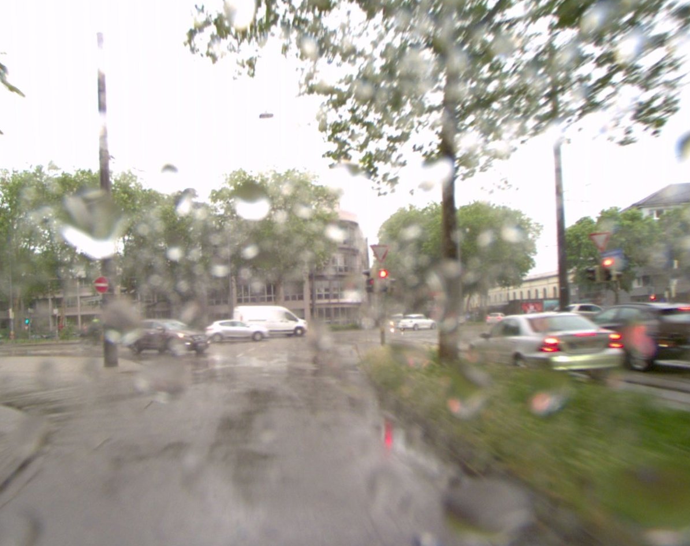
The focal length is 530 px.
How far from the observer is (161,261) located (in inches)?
2511

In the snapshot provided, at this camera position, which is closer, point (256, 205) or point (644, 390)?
point (644, 390)

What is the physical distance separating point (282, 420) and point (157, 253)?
217 feet

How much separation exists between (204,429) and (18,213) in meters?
54.0

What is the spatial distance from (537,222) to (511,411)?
82749 millimetres

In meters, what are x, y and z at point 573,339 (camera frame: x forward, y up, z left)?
(10.65, -1.31, -4.19)

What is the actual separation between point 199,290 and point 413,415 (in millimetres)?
68753

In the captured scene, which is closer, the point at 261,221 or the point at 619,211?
the point at 261,221

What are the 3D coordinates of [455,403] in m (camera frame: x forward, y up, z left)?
(7.25, -1.78, -1.41)

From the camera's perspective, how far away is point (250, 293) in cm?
7707

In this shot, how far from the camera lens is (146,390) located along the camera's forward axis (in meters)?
12.2

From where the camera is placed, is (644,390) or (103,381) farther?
(103,381)

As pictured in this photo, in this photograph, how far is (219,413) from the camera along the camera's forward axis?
29.1 ft

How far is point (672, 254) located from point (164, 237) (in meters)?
60.8

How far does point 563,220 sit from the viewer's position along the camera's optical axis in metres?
22.8

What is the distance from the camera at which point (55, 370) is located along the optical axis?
58.0 ft

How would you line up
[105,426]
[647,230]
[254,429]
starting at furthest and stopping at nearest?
[647,230]
[105,426]
[254,429]

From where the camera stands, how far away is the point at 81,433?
7.58 m

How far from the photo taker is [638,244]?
66.8m

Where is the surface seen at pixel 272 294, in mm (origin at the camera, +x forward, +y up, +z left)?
(76902, -3307, 11432)

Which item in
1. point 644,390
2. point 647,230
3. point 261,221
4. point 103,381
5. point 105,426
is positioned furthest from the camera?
point 647,230

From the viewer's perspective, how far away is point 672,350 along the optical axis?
39.7 ft

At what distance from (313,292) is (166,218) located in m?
20.9
